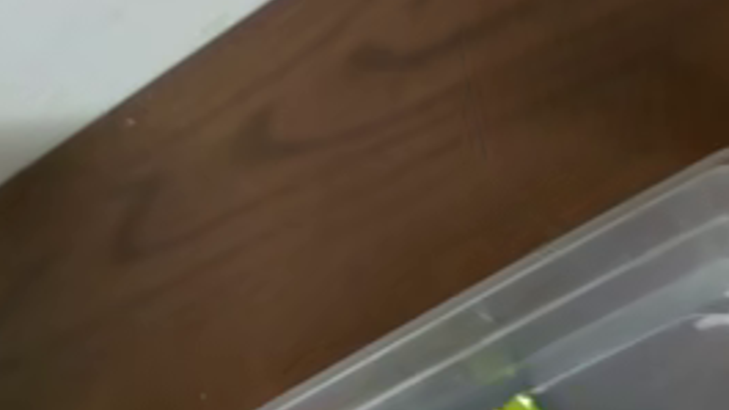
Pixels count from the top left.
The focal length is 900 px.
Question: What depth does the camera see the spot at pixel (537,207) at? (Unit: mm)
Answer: Maybe 413 mm.

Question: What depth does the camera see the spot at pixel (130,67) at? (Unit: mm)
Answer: Maybe 521 mm.

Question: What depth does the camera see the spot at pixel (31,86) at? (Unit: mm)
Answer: Maybe 503 mm.

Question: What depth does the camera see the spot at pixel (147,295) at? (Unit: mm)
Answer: Maybe 477 mm.

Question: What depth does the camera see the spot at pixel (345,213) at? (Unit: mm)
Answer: Maybe 450 mm.

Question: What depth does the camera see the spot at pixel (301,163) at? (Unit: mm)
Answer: Maybe 472 mm.

